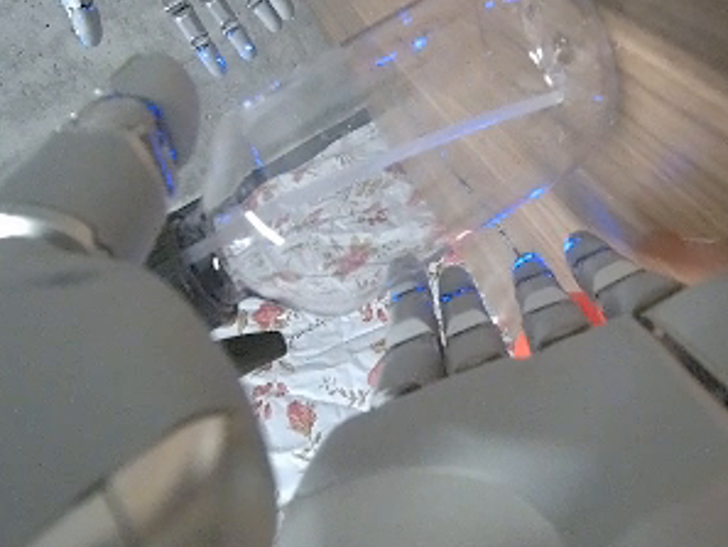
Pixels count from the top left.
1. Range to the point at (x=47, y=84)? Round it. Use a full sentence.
From where the picture was taken, the point at (x=47, y=84) is about 37 inches away.
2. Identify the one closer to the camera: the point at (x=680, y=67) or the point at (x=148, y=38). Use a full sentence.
When the point at (x=680, y=67) and the point at (x=148, y=38) are compared by distance to the camera, the closer is the point at (x=680, y=67).
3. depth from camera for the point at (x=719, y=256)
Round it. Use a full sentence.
Along the camera's viewing axis, the point at (x=719, y=256) is 5 inches out.
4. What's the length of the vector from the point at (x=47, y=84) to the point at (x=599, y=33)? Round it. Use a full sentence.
The point at (x=47, y=84) and the point at (x=599, y=33) are 39 inches apart.
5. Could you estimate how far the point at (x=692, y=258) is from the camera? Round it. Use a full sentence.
Looking through the camera, the point at (x=692, y=258) is about 6 inches away.
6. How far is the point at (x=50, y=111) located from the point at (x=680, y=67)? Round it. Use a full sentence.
The 3D distance between the point at (x=50, y=111) and the point at (x=680, y=67) comes to 41 inches.
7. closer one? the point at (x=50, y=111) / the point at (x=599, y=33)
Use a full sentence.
Between the point at (x=50, y=111) and the point at (x=599, y=33), the lens is nearest to the point at (x=599, y=33).
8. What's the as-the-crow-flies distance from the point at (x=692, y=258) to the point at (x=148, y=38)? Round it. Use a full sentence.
Going straight from the point at (x=692, y=258) to the point at (x=148, y=38) covers 38 inches.
